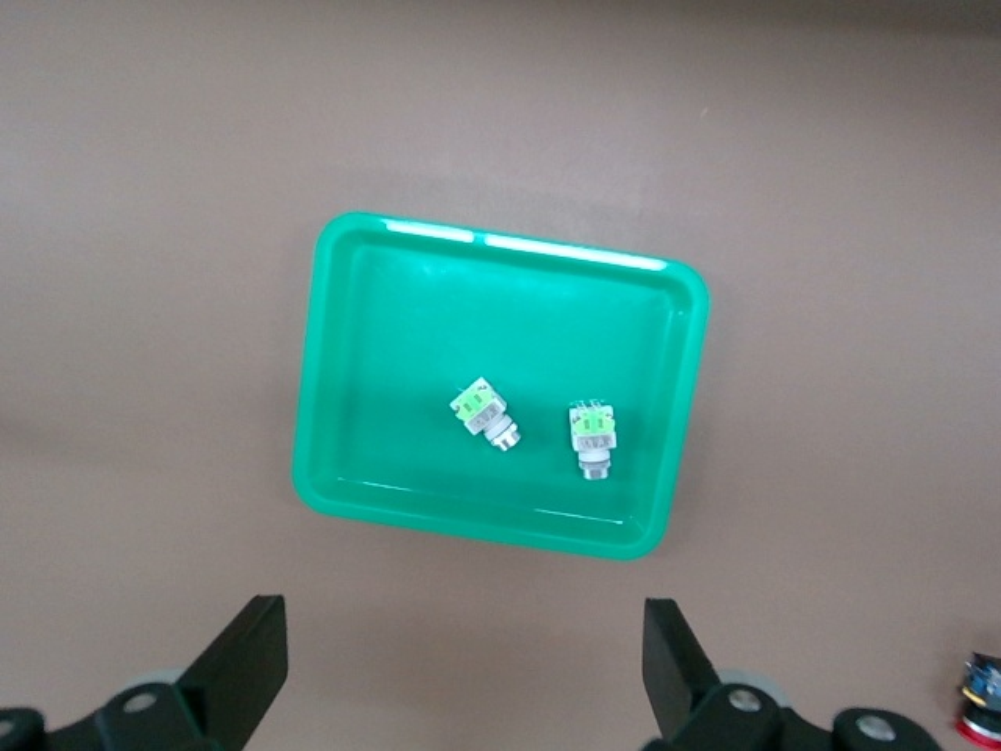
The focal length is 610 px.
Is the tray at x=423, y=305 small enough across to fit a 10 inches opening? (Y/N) N
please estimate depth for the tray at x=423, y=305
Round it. approximately 54 centimeters
